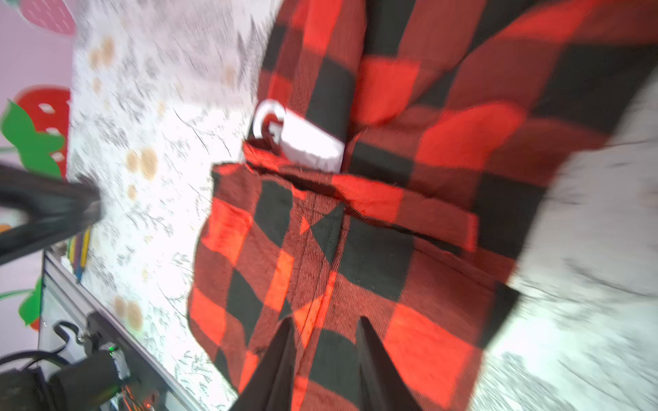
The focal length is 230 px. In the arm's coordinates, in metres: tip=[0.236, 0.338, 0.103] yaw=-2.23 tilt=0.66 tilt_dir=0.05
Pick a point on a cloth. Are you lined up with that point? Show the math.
Cloth: at (460, 95)
Spot straight below the gripper: (361, 289)
Gap right in the image ≈ 0.055 m
Gap up in the image ≈ 0.107 m
Image right, in the arm's axes = (cos(yaw), sin(yaw)) = (cos(-2.23), sin(-2.23)) = (-0.612, -0.790)
Image up, in the arm's axes = (-sin(yaw), cos(yaw)) = (0.790, -0.612)
Move = gap right · image right + gap up · image up = 0.055 · (-0.612, -0.790) + 0.107 · (0.790, -0.612) = (0.051, -0.109) m
Target = tip + move = (0.236, 0.338) + (0.051, -0.109) = (0.287, 0.229) m
Length of the move = √(0.051² + (-0.109)²) = 0.120 m
Lined up (within 0.02 m)? 0.120 ≥ 0.02, so no
